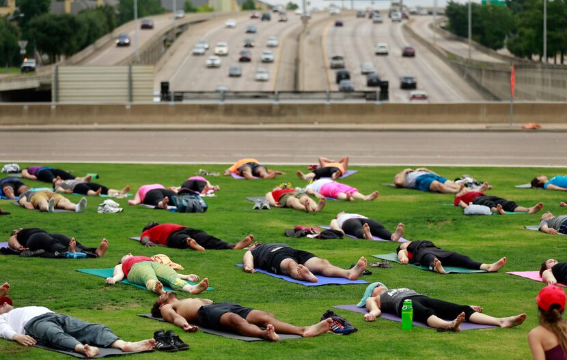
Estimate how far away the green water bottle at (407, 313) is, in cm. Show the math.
Opposite edges: (407, 299), (406, 330)
True size across the line of sight ≈ 32.6 cm
Apparent size = √((407 - 406)² + (330 - 299)²) = 31 px
Focal length ≈ 950 px
Depth = focal length × true size / apparent size = 950 × 32.6 / 31 = 999.0 cm
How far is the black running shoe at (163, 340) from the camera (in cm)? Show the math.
Opposite edges: (158, 330), (172, 351)
True size across the line of sight ≈ 25.4 cm
Apparent size = √((172 - 158)² + (351 - 330)²) = 25 px
Depth = focal length × true size / apparent size = 950 × 25.4 / 25 = 965.2 cm
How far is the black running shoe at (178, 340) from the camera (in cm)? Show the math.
Opposite edges: (167, 330), (187, 349)
True size across the line of sight ≈ 27.6 cm
Apparent size = √((187 - 167)² + (349 - 330)²) = 28 px
Depth = focal length × true size / apparent size = 950 × 27.6 / 28 = 936.4 cm
